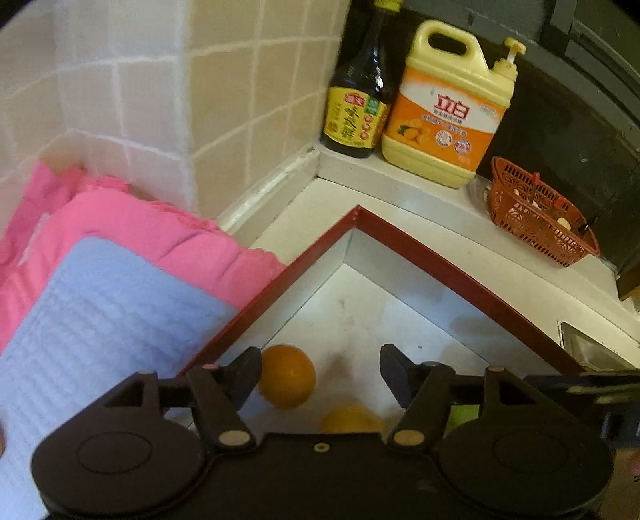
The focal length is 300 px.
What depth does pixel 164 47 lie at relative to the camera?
12.2cm

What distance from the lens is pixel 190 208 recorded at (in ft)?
0.720

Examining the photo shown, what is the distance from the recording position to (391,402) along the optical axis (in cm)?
19.8

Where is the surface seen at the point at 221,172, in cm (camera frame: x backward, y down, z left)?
(-23.1, -9.1, 8.4)

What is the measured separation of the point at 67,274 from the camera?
0.202 meters

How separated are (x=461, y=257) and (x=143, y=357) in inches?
14.91

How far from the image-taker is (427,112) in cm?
32.0

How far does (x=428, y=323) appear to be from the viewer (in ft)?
0.786

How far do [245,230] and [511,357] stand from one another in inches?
10.74

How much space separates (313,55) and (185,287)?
271 millimetres

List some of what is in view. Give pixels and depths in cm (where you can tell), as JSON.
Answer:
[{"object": "red basket", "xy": [536, 215], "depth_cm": 31.7}, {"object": "orange", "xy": [286, 376]}, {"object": "tiled wall", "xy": [160, 100], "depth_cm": 15.3}, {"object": "yellow detergent jug", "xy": [448, 112], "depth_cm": 31.0}, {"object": "dark sauce bottle", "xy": [360, 100], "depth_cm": 32.5}]

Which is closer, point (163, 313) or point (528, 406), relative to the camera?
point (528, 406)

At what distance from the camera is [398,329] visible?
0.234 m

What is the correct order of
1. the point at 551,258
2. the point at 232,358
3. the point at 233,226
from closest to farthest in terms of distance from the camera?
the point at 232,358, the point at 233,226, the point at 551,258

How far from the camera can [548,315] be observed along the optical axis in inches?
13.39

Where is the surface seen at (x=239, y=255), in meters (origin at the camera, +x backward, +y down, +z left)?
(-0.237, -0.021, 0.066)

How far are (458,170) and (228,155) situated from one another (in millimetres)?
307

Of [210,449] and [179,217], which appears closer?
[210,449]
